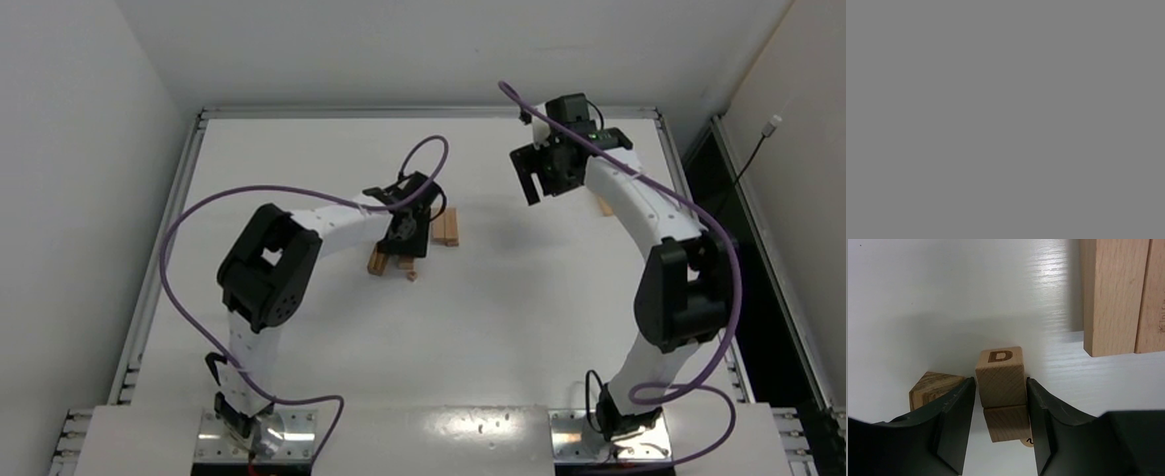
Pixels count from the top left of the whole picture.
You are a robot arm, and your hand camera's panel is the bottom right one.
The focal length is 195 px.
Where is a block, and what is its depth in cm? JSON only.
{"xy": [999, 368], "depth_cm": 11.5}
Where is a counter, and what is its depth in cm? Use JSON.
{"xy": [923, 288], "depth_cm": 12.6}
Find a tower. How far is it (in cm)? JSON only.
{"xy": [1118, 294], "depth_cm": 9.8}
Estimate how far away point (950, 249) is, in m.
0.116
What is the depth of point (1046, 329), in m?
0.135
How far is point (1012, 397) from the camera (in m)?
0.123
